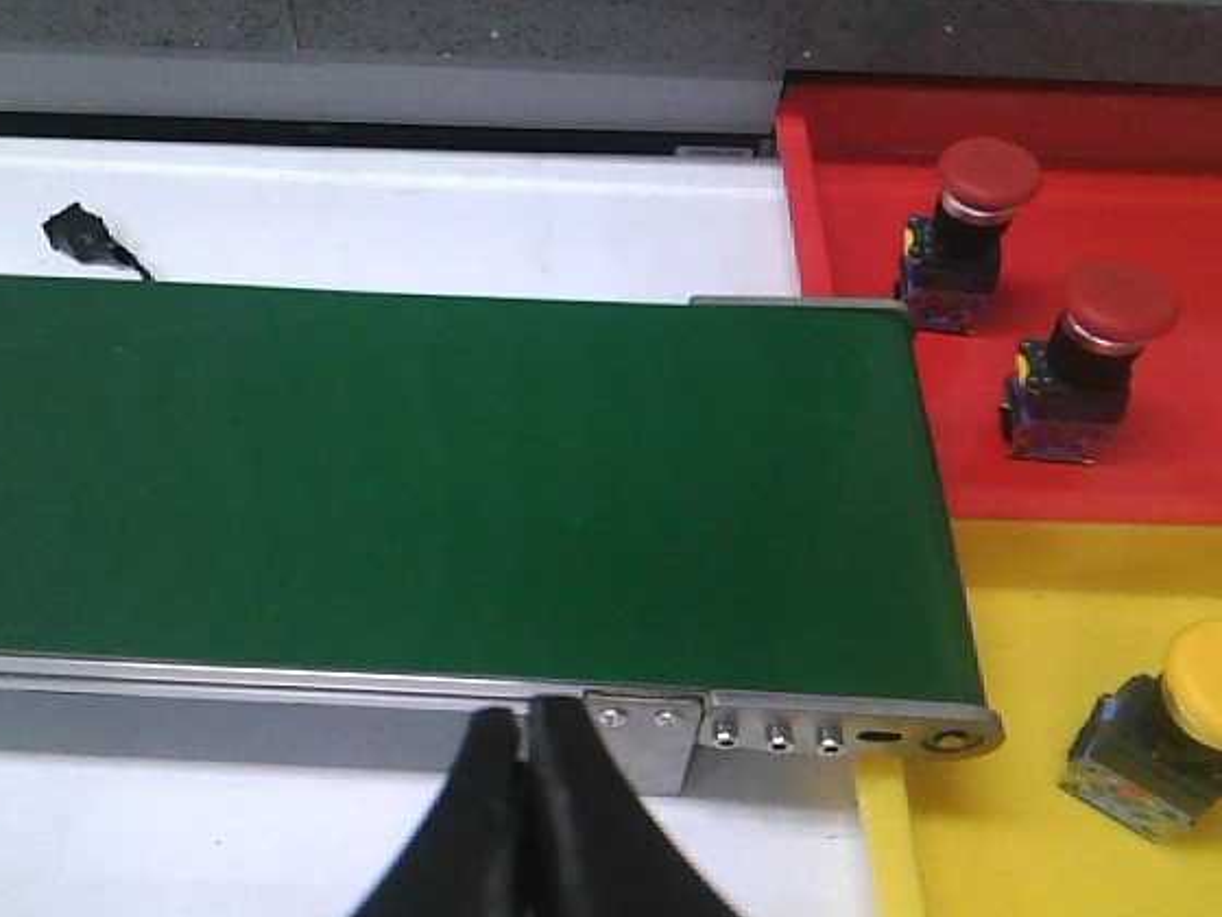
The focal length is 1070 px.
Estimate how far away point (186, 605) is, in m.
0.310
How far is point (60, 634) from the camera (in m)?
0.305
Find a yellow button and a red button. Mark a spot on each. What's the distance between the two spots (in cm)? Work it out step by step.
Yellow button: pixel (1194, 653), depth: about 29.0 cm
Red button: pixel (991, 173), depth: about 40.9 cm
Difference across the image: about 16.3 cm
Depth difference = 40.9 - 29.0 = 11.9 cm
Straight-line distance = sqrt(difference across the image^2 + depth difference^2) = sqrt(16.3^2 + 11.9^2) = 20.2 cm
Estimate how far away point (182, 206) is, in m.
0.522
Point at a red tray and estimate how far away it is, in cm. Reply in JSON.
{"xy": [1131, 158], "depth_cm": 51.9}
